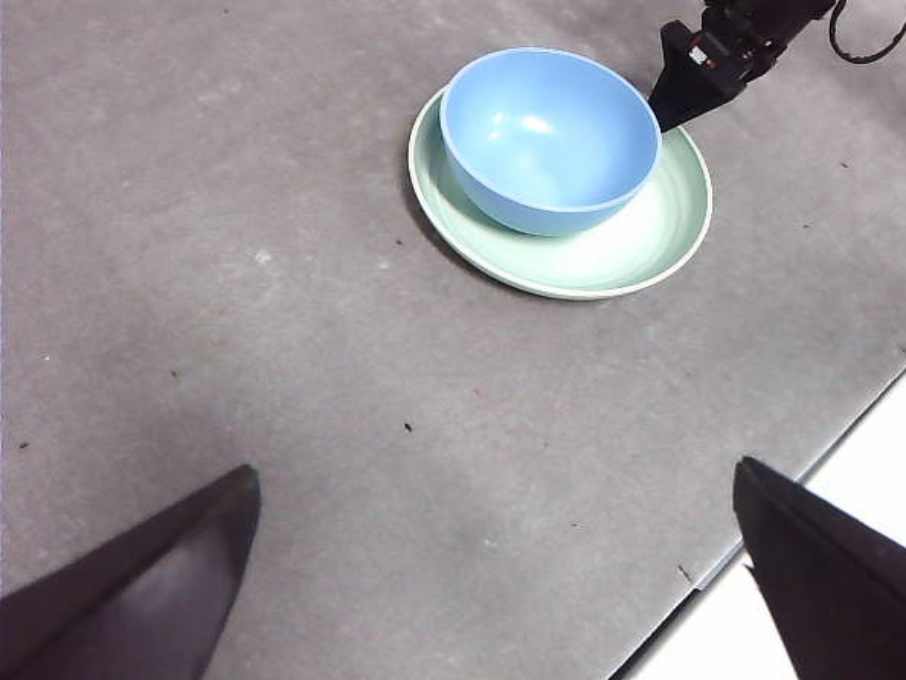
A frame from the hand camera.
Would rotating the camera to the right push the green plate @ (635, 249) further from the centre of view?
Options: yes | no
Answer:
no
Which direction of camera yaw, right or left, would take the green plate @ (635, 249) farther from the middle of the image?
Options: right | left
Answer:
left
